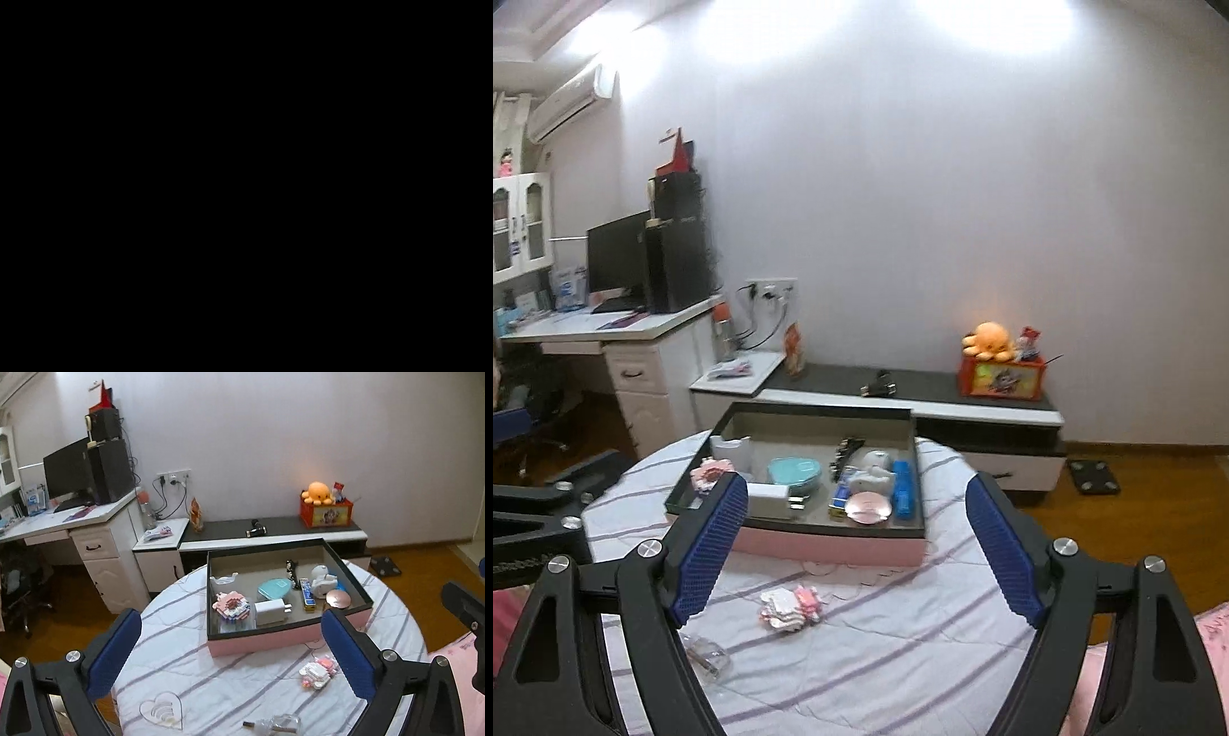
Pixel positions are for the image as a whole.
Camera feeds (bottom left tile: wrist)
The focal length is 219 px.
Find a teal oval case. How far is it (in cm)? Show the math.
Location: (274, 590)
Endpoints: (257, 590), (292, 588)
Size in the image = √((292 - 257)² + (590 - 588)²) = 35 px
Actual size ≈ 6.6 cm
Depth = focal length × actual size / size in the image = 219 × 6.6 / 35 = 41.3 cm
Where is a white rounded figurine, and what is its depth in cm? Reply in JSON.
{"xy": [322, 580], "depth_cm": 38.0}
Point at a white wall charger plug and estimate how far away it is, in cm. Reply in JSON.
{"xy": [271, 612], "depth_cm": 35.1}
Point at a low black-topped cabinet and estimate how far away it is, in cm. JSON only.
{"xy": [283, 527], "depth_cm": 137.5}
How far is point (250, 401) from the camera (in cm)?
115.5
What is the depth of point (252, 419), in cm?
121.6
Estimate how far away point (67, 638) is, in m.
1.13
